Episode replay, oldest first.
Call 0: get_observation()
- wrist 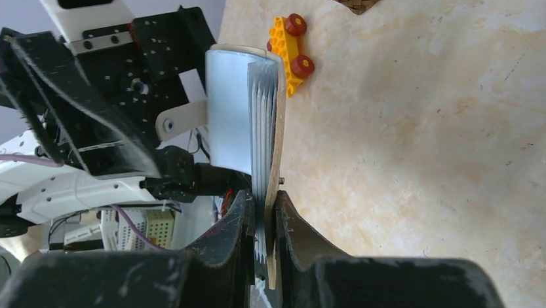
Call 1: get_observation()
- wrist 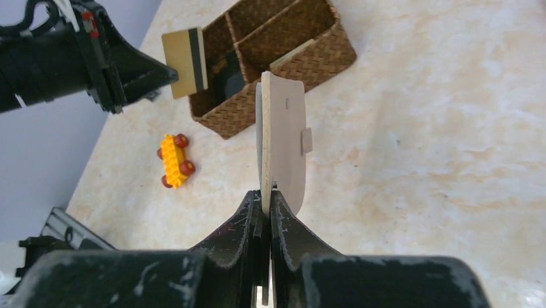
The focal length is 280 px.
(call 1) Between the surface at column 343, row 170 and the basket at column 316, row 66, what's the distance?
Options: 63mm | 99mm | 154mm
154mm
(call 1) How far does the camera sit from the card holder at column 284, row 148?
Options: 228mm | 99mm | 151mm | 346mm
151mm
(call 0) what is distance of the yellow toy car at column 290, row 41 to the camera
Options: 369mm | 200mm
369mm
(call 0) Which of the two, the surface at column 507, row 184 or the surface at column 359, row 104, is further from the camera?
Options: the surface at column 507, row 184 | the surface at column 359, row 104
the surface at column 359, row 104
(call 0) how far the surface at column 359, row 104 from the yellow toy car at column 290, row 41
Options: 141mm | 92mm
141mm
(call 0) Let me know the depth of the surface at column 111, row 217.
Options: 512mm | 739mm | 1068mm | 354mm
1068mm
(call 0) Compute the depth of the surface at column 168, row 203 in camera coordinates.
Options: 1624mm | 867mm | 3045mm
867mm
